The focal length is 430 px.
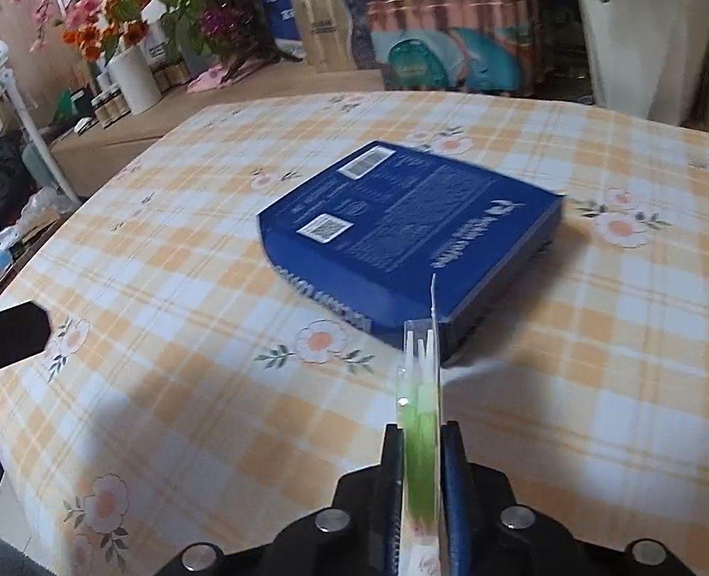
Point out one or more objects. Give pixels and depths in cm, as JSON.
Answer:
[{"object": "blue coffee box", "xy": [413, 222], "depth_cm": 23.1}, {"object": "flat white packet", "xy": [420, 375], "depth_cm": 12.4}, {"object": "checked tablecloth", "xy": [697, 375], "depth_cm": 16.2}]

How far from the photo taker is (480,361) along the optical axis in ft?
0.672

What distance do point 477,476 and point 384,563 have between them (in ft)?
0.114

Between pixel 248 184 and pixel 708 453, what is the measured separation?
417 millimetres

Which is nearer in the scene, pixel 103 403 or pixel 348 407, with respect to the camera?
pixel 348 407

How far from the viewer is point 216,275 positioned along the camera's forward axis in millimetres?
311

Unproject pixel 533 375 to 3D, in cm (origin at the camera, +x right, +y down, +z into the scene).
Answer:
(8.6, 4.2, 19.1)

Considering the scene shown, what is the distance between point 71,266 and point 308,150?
11.66 inches

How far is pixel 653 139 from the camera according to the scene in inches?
12.66

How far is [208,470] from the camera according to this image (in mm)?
199

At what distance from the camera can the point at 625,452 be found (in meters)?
0.150

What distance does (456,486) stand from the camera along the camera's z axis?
0.085 metres

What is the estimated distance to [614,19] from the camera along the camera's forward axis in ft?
1.044

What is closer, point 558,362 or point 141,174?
point 558,362

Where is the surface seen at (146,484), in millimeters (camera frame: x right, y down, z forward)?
(-121, 104, 201)

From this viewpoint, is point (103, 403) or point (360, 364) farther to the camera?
point (103, 403)

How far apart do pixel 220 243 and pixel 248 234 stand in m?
0.026

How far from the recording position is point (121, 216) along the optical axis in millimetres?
452
